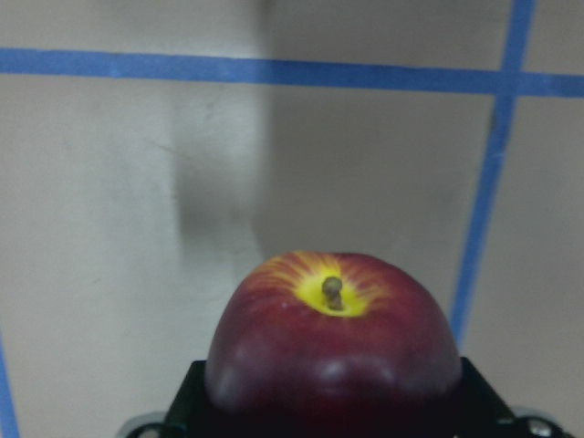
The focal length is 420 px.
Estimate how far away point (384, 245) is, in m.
0.21
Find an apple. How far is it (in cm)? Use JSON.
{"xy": [331, 342], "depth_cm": 11.8}
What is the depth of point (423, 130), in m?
0.19
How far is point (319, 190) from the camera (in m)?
0.20
